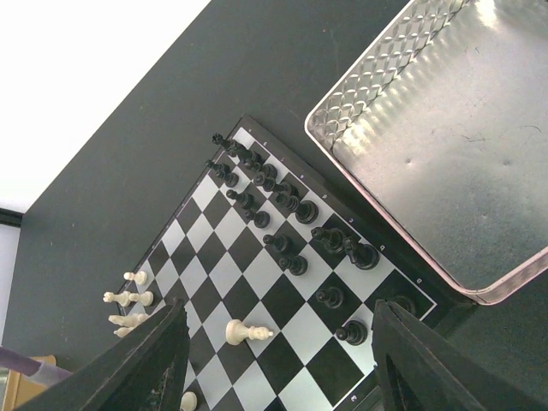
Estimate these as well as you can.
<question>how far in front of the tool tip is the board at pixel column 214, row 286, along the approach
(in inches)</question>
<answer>7.0 in</answer>
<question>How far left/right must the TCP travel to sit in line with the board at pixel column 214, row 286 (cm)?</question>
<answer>5.8 cm left</answer>
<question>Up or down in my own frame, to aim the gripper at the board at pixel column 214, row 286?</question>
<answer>down</answer>
